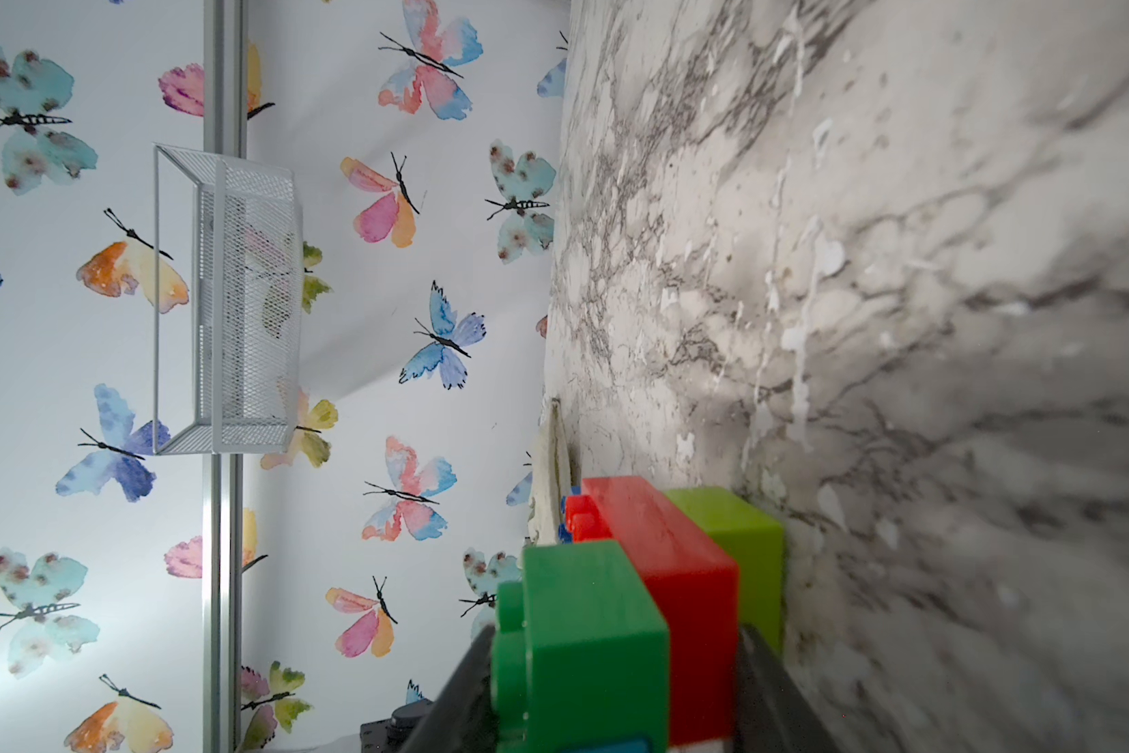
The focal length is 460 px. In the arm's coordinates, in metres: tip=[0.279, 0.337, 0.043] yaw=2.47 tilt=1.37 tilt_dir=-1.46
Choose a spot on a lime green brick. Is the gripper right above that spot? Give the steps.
Lime green brick: at (738, 526)
Spot straight below the gripper: (776, 647)
Gap right in the image ~ 0.009 m (as if seen from straight overhead; perspective puts the point's pixel left of the landing spot)
Gap up in the image ~ 0.025 m
Image right, in the arm's axes = (cos(yaw), sin(yaw)) = (cos(2.47), sin(2.47)) = (-0.783, 0.622)
Image up, in the arm's axes = (-sin(yaw), cos(yaw)) = (-0.622, -0.783)
Move = gap right * image right + gap up * image up = 0.009 * (-0.783, 0.622) + 0.025 * (-0.622, -0.783) = (-0.023, -0.014) m
New position = tip + move = (0.279, 0.337) + (-0.023, -0.014) = (0.256, 0.323) m
Length of the move = sqrt((-0.023)**2 + (-0.014)**2) = 0.027 m
Lined up (within 0.02 m)? 0.027 >= 0.02, so no
